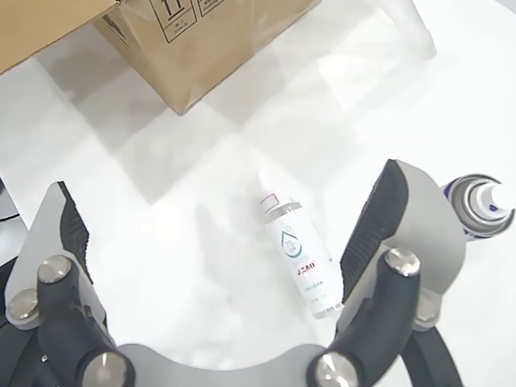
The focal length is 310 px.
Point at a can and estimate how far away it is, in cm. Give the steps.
Position in the image: (481, 203)
Endpoints: (467, 175), (498, 234)
Size in the image = sqrt((498 - 467)**2 + (234 - 175)**2) = 67 px
Physical size ~ 4.1 cm
Distance = focal length * physical size / size in the image = 310 * 4.1 / 67 = 19.0 cm
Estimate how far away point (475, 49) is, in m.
0.34
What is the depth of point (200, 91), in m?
0.34
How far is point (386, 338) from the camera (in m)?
0.06
